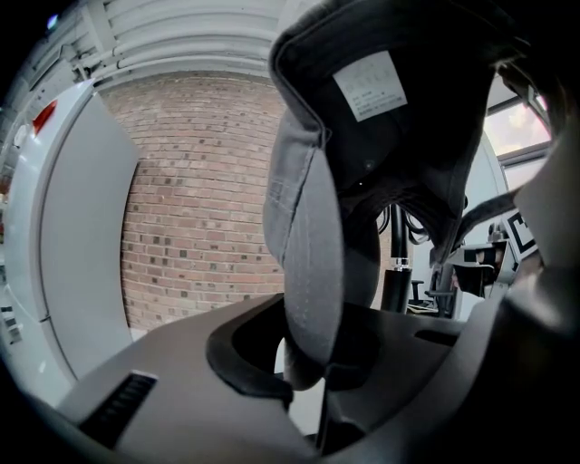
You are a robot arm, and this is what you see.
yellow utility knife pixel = no yellow utility knife in view
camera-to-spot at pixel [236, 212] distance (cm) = 74.7
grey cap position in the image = [313, 226]
